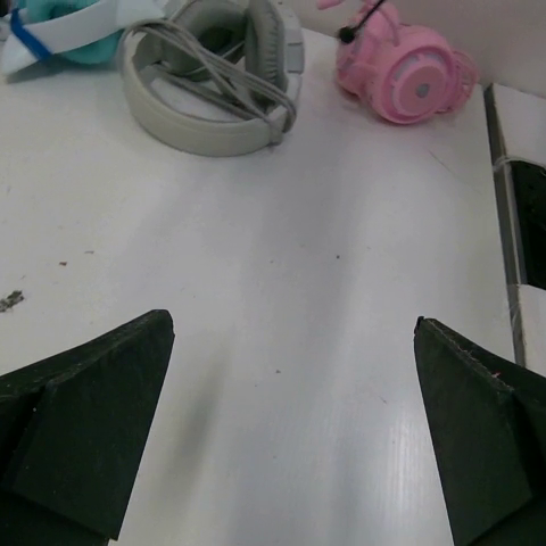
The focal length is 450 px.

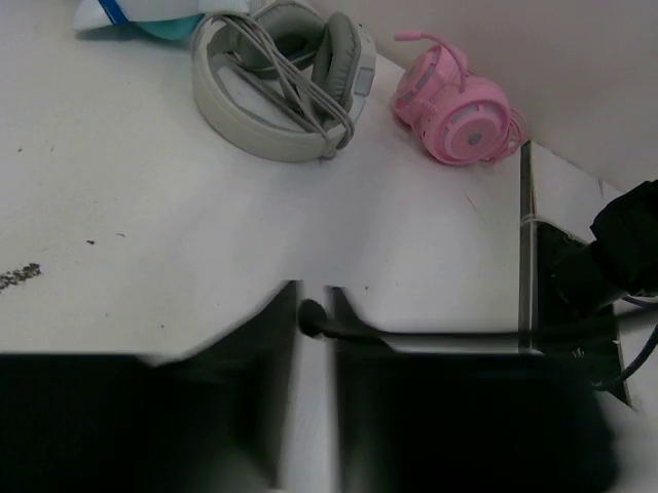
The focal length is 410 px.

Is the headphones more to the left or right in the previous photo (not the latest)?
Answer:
right
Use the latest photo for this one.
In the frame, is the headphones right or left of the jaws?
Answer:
right
